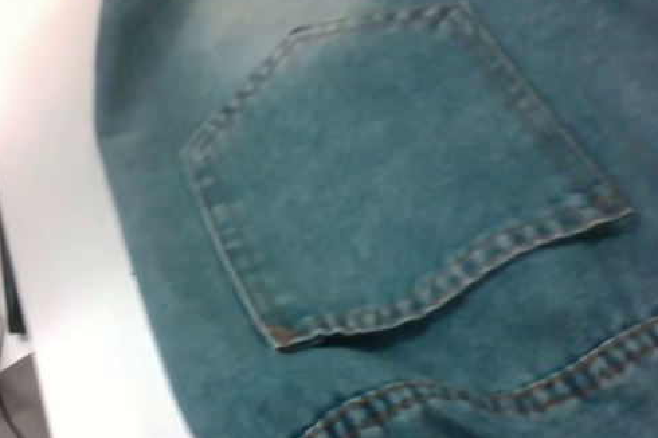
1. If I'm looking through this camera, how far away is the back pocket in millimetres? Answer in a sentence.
The camera is 275 millimetres from the back pocket.
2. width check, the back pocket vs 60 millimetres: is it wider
yes
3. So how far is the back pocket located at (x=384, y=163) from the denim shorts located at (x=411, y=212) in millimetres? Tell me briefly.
Roughly 24 millimetres.
